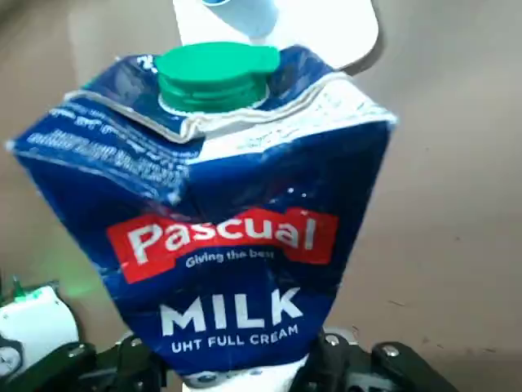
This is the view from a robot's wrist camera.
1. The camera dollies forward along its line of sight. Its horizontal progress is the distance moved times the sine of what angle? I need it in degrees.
24
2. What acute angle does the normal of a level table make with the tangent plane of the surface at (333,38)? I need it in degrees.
88
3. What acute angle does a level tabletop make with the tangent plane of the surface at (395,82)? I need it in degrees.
0
